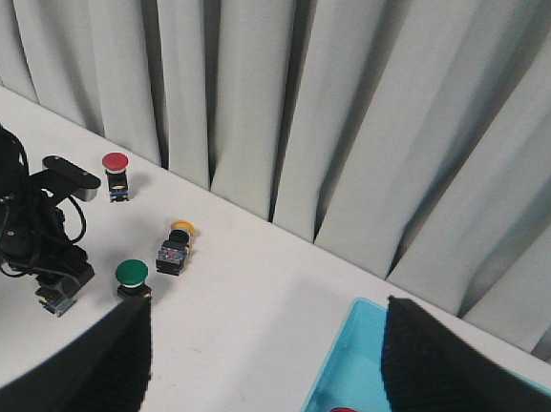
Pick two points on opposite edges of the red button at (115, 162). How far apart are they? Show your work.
Actual span: about 3.8 cm
Edge pixels: (102, 162), (128, 162)
Apparent span = 128 - 102 = 26 px
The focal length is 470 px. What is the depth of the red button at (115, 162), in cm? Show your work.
Distance = focal length * actual span / apparent span = 470 * 3.8 / 26 = 68.7 cm
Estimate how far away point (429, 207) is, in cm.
62.3
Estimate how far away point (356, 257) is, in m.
0.728
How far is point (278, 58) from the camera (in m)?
0.572
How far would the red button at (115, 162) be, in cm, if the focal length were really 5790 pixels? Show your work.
Distance = focal length * actual span / apparent span = 5790 * 3.8 / 26 = 846.2 cm
